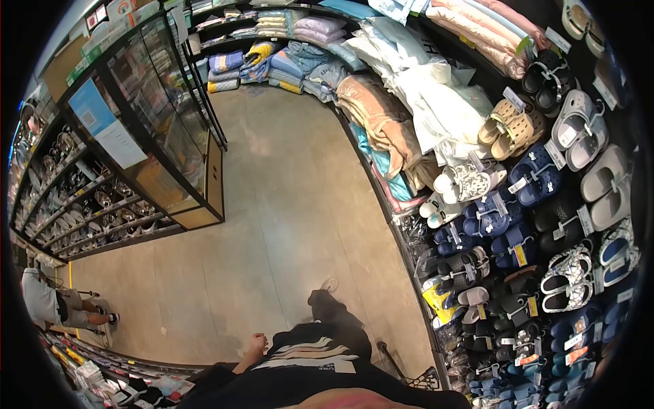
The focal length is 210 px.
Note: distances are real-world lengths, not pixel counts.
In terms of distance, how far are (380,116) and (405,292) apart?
1.401 meters

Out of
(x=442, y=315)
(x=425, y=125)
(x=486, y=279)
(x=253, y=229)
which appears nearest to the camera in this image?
(x=425, y=125)

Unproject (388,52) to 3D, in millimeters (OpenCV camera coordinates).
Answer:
(372, -903, 1028)

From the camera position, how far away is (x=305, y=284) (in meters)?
1.523

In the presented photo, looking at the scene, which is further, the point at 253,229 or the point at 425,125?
the point at 253,229

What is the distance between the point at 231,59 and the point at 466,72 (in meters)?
2.872

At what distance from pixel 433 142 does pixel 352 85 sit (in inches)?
43.66

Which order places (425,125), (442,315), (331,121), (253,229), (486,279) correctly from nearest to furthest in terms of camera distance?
(425,125) < (486,279) < (442,315) < (253,229) < (331,121)

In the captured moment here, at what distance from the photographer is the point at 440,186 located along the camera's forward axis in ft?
3.210

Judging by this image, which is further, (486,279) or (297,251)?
(297,251)

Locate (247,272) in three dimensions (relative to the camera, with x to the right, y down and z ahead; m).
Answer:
(-0.641, 0.578, 1.492)

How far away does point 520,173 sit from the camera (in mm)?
608

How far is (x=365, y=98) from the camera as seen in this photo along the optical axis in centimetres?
155.7

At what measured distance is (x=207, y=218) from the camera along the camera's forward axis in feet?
4.833

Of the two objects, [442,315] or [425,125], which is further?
[442,315]

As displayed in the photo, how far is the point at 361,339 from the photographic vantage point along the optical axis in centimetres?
56.4

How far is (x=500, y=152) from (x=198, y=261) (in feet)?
7.078

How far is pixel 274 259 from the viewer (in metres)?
1.584

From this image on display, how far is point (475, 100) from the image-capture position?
2.618ft

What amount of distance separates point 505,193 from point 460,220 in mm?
421

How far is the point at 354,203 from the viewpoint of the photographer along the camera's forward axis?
182.0 centimetres

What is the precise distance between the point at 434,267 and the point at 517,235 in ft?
2.423

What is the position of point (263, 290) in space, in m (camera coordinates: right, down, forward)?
(-0.504, 0.707, 1.447)
